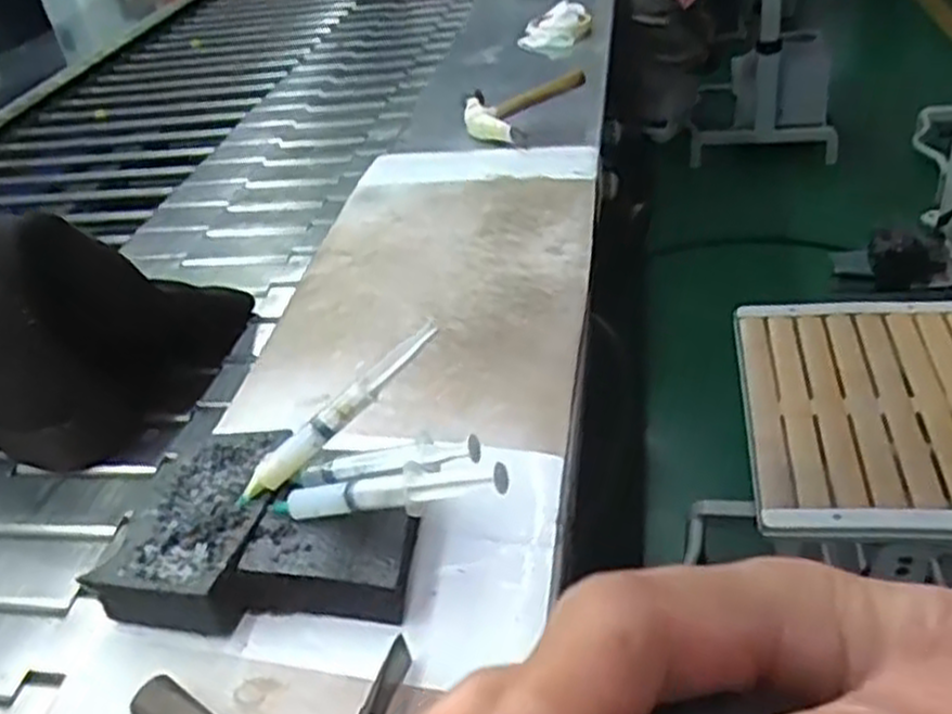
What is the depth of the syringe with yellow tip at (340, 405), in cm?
49.8
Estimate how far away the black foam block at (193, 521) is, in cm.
51.0
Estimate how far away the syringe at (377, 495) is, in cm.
45.9
